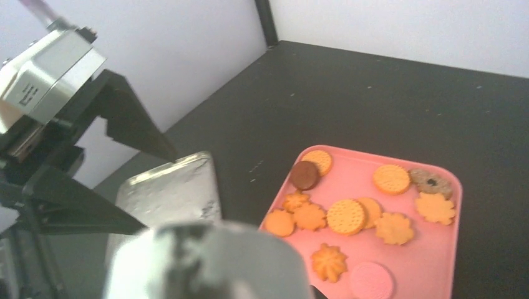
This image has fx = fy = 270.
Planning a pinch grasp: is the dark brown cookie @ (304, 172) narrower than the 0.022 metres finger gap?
No

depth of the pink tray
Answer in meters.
0.295 metres

